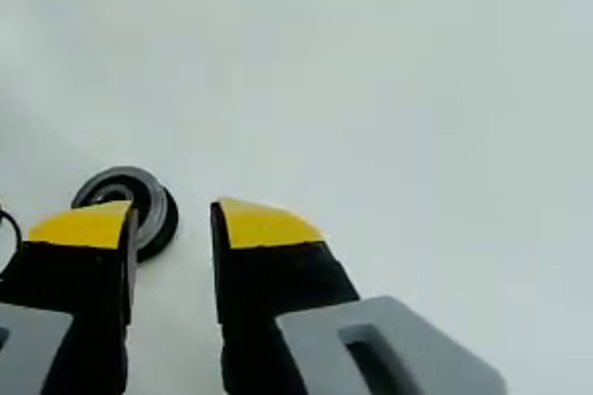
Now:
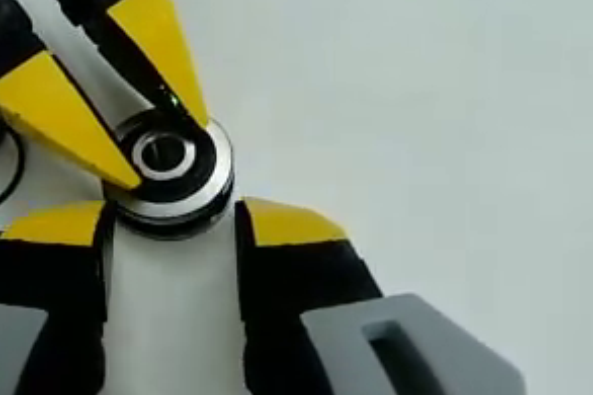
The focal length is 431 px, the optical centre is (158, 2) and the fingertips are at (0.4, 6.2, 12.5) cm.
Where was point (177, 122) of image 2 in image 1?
[126, 177]
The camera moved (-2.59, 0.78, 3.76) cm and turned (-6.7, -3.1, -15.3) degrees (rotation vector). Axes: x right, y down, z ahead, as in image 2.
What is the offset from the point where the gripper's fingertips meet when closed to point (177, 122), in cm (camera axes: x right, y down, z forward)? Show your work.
Match in image 1: (126, 177)
Lens distortion: too large to triangulate
Estimated depth ≈ 13.3 cm
Right of the camera = (x - centre x) * depth / focal length = (177 - 158) * 13.3 / 431 = 0.6 cm
Down from the camera = (y - centre y) * depth / focal length = (122 - 2) * 13.3 / 431 = 3.7 cm
Offset = (right, down, depth) - fingertips = (0.6, 3.7, 13.3) - (0.4, 6.2, 12.5) = (0.2, -2.5, 0.8) cm
Between the fingers? no
